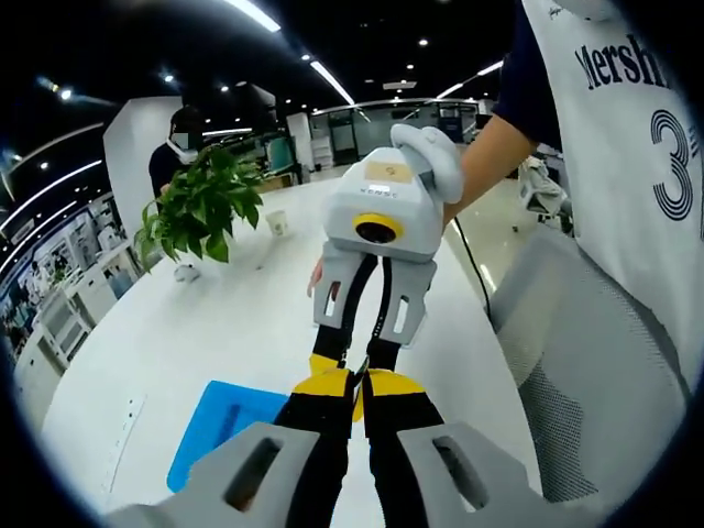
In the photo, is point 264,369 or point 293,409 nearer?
point 293,409

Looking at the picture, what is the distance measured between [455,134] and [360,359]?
6302 millimetres

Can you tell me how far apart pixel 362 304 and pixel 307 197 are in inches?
38.02

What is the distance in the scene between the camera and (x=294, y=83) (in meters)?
3.586

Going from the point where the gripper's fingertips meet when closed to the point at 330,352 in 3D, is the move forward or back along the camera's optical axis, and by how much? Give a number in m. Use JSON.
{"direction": "forward", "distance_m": 0.039}

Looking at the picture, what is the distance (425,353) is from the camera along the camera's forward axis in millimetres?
291

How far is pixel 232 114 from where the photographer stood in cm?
364.1

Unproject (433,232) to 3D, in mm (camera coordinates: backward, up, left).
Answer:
(-126, 19, -44)

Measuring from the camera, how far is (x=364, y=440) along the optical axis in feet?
0.652

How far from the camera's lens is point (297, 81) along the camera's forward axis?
3.569 metres

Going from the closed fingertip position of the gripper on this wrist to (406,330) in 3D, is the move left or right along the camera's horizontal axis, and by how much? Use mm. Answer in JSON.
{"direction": "right", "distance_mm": 31}

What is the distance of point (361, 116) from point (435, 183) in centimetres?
644.9

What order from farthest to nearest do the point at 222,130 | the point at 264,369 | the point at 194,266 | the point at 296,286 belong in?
the point at 222,130 → the point at 194,266 → the point at 296,286 → the point at 264,369

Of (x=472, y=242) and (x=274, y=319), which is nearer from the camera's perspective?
(x=274, y=319)

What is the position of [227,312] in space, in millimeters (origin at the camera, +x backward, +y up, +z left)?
(-429, -100, 273)

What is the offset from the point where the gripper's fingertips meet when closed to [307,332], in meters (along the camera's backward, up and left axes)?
(-0.245, -0.050, 0.083)

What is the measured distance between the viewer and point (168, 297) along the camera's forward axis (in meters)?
0.519

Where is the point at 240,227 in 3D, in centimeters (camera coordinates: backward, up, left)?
(-95.9, 17.6, 53.0)

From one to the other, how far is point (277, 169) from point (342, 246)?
65.93 inches

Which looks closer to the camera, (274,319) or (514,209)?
(274,319)

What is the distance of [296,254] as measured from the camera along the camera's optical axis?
61.3 cm

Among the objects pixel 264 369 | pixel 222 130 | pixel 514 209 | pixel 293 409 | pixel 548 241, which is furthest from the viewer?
pixel 222 130

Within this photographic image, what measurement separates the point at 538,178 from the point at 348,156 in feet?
17.183

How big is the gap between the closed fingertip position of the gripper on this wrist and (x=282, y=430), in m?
0.068

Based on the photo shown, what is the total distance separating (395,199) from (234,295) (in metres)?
0.490

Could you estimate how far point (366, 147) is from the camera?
5.658 m

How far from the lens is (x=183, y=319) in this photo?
421 millimetres
